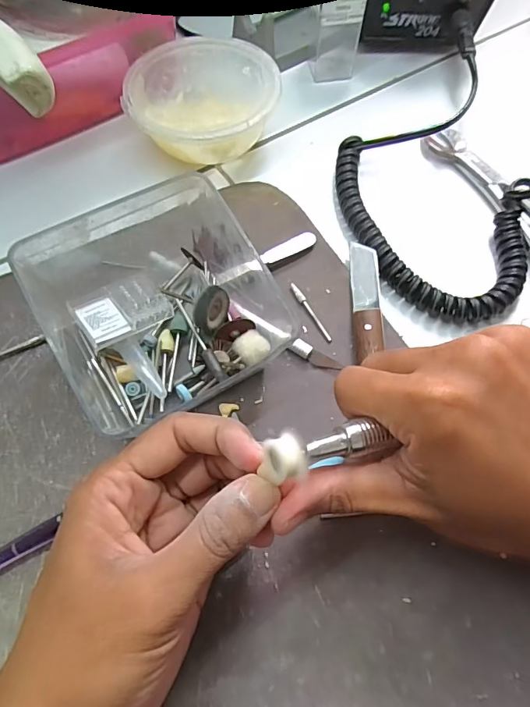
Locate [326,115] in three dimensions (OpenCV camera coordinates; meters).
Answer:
(0.048, -0.185, 0.351)

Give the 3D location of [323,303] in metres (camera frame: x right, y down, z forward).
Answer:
(0.036, -0.030, 0.273)

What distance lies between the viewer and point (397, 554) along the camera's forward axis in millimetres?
212

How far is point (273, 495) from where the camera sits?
16.7 cm

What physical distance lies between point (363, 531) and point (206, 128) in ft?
0.845

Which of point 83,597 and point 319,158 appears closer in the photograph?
point 83,597

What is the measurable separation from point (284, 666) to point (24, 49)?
1.022 ft

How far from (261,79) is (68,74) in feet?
0.417

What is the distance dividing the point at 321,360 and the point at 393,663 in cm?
14.4

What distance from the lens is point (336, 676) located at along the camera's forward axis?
192 millimetres

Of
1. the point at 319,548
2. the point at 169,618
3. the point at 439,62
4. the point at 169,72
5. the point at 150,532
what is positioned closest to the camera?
the point at 169,618

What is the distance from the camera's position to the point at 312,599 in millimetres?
204

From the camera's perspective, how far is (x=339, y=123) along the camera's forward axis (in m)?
0.345

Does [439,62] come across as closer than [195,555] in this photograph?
No

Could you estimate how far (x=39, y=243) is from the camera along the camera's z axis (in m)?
0.193

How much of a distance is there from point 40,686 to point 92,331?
14.2 centimetres

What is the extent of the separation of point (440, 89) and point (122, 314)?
1.024 ft

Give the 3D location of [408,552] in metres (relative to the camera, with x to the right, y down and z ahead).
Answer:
(0.068, 0.094, 0.213)

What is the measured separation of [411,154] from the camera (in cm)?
33.5

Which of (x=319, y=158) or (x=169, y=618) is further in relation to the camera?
(x=319, y=158)

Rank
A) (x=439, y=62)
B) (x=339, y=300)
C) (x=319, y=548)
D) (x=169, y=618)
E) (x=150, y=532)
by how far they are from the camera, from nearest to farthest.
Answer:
(x=169, y=618)
(x=150, y=532)
(x=319, y=548)
(x=339, y=300)
(x=439, y=62)

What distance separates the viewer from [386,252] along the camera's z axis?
0.918ft

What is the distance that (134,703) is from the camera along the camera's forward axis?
140 mm
